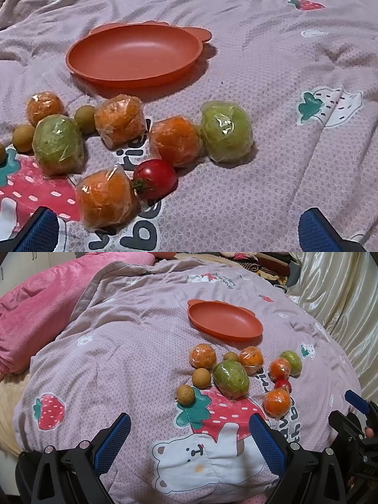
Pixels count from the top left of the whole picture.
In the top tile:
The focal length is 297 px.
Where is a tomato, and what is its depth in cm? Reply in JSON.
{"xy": [156, 179], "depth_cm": 20.0}
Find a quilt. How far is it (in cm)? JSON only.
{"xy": [327, 149], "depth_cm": 20.7}
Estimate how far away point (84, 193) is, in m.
0.181
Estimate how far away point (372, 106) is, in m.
0.234
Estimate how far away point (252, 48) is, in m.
0.329
